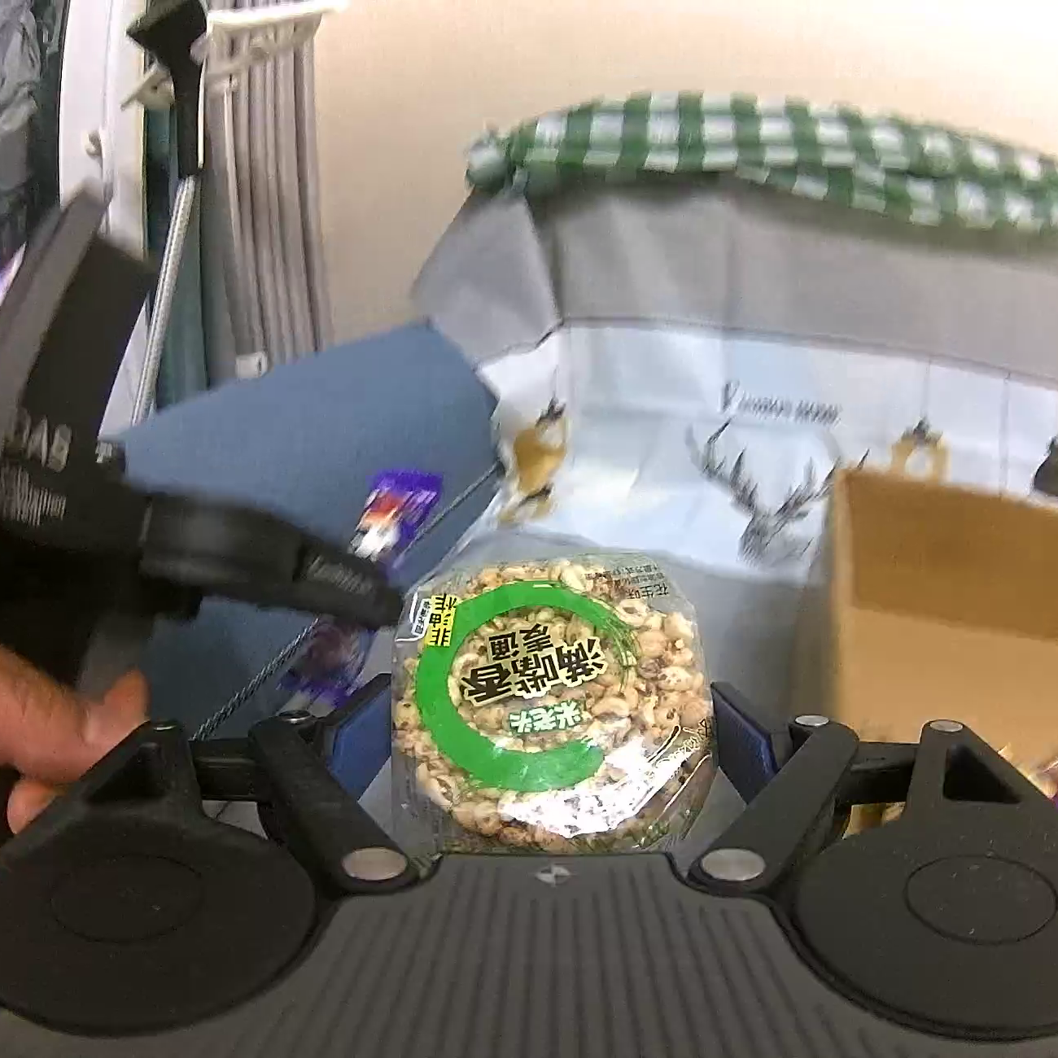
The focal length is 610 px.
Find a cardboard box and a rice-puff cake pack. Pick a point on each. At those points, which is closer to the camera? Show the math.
Cardboard box: pixel (993, 586), depth ~ 34.6 cm
Rice-puff cake pack: pixel (553, 700), depth ~ 11.9 cm
Comparison: 11.9 < 34.6
Closer: rice-puff cake pack
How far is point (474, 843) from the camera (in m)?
0.102
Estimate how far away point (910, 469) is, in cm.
54.2
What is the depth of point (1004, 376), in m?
0.489
